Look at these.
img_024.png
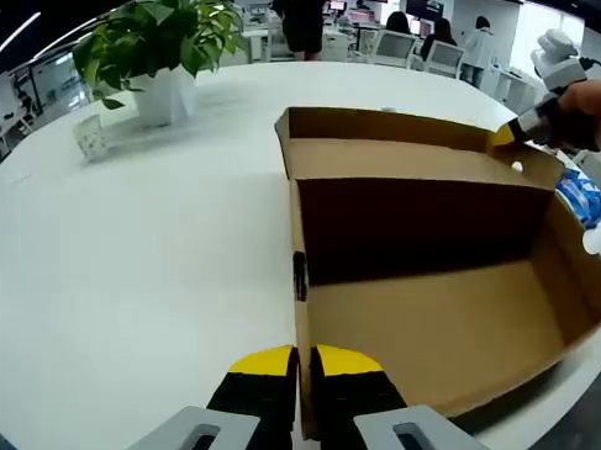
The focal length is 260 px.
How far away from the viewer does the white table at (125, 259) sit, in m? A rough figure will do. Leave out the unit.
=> 0.23
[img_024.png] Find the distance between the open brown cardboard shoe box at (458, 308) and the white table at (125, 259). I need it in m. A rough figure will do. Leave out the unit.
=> 0.33
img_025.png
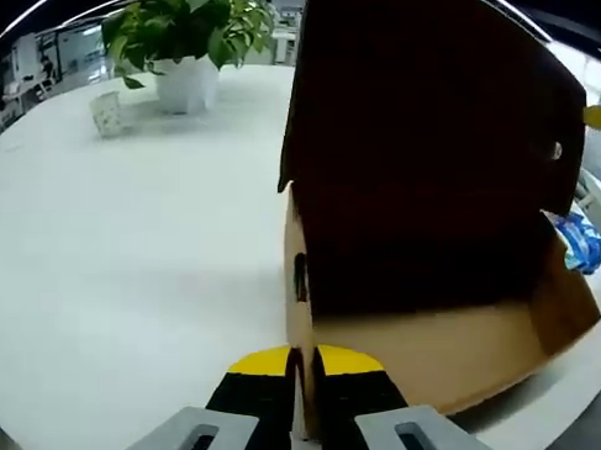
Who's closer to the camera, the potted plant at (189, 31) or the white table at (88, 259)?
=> white table
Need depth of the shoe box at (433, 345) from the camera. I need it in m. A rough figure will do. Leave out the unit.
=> 0.16
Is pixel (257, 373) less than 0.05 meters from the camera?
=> No.
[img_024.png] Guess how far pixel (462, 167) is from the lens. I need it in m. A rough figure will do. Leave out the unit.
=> 0.24
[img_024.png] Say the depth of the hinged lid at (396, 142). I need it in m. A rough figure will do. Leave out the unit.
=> 0.30
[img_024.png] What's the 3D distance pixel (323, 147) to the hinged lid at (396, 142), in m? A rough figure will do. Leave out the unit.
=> 0.10
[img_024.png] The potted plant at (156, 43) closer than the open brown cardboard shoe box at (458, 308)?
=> No.
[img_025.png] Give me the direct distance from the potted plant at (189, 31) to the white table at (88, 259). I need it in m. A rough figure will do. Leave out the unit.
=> 0.39
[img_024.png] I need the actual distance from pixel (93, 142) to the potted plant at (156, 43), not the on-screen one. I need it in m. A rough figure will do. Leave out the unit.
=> 0.22
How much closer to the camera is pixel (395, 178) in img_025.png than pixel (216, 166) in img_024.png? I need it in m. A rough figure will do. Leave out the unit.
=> 0.18
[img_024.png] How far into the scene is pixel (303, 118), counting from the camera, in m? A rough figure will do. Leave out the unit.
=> 0.28
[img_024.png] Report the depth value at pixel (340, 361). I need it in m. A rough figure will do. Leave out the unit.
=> 0.09
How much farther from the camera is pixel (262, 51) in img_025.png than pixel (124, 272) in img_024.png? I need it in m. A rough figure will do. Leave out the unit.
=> 0.26
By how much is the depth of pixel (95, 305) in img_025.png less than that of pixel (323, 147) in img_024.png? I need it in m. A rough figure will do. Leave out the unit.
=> 0.09
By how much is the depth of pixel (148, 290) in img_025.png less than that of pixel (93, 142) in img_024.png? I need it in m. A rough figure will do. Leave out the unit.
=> 0.17
